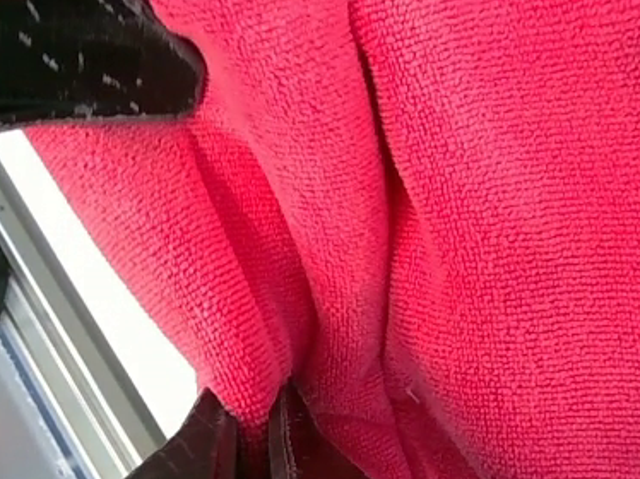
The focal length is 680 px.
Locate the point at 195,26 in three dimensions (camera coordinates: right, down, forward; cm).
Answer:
(-2.0, -3.4, 11.1)

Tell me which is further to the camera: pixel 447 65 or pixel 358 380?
pixel 358 380

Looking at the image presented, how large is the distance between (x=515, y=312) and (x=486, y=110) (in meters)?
0.034

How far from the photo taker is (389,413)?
14.3 cm

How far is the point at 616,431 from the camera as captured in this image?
0.112m

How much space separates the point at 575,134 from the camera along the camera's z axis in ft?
0.342

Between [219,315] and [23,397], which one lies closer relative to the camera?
[219,315]

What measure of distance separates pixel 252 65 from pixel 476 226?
4.5 centimetres

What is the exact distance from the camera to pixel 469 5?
0.346 feet

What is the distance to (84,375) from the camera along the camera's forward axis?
11.24 inches

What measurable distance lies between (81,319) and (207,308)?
19.0cm

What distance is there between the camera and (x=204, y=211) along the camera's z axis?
12.0 centimetres

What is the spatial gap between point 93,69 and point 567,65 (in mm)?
73

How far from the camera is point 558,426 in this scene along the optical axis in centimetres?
11.6

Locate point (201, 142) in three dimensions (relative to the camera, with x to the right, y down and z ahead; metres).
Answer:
(-0.022, -0.018, 0.124)

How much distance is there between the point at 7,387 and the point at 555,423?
0.318 meters

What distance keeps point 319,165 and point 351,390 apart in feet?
0.160

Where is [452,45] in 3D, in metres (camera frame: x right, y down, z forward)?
(0.020, -0.029, 0.108)

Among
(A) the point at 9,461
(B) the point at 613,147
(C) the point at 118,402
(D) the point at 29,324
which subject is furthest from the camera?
(A) the point at 9,461

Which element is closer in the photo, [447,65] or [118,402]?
[447,65]

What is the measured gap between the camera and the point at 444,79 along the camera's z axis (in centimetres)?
11.1

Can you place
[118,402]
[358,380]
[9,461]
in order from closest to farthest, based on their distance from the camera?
[358,380]
[118,402]
[9,461]

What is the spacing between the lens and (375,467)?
5.52 inches
